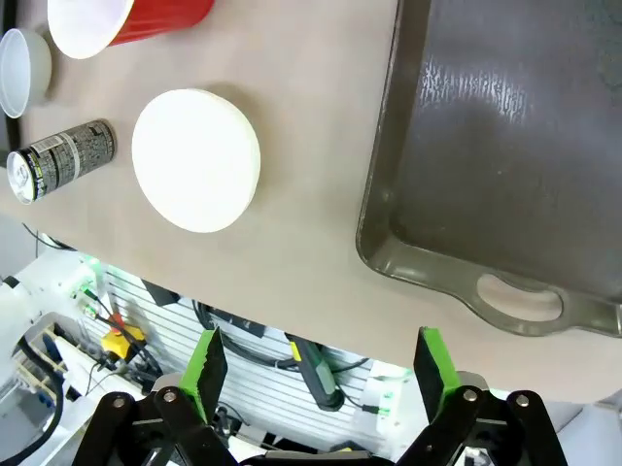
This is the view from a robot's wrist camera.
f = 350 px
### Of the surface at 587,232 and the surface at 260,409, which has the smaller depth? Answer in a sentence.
Looking at the surface at 587,232 and the surface at 260,409, the camera sits closer to the surface at 587,232.

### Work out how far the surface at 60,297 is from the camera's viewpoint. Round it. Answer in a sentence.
From where the picture was taken, the surface at 60,297 is about 61cm away.

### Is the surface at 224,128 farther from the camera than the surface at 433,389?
Yes

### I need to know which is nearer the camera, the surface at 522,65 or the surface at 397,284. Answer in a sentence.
Of the surface at 522,65 and the surface at 397,284, the camera is closer to the surface at 522,65.

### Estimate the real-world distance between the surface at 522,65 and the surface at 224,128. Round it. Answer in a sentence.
The surface at 522,65 and the surface at 224,128 sit about 21cm from each other.

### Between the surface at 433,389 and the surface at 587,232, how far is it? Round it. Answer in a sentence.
The distance separating the surface at 587,232 and the surface at 433,389 is roughly 21cm.

